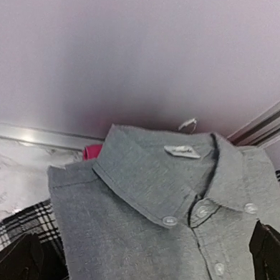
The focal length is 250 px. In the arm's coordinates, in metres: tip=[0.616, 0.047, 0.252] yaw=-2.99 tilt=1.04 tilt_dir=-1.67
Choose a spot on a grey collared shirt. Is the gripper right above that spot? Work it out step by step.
Grey collared shirt: pixel (161, 220)
Going straight down, the gripper lands at: (94, 251)
Error right in the picture ≈ 0.051 m
Error up in the picture ≈ 0.027 m
Picture right, in the arm's axes = (cos(yaw), sin(yaw)) = (cos(-2.99), sin(-2.99)) = (-0.989, -0.151)
Picture up, in the arm's axes = (-sin(yaw), cos(yaw)) = (0.151, -0.989)
Move = error right × picture right + error up × picture up = 0.051 × (-0.989, -0.151) + 0.027 × (0.151, -0.989) = (-0.046, -0.034) m
Target = tip + move = (0.616, 0.047) + (-0.046, -0.034) = (0.570, 0.013) m
Length of the move = √((-0.046)² + (-0.034)²) = 0.057 m
Lined up (within 0.02 m)? 0.057 ≥ 0.02, so no
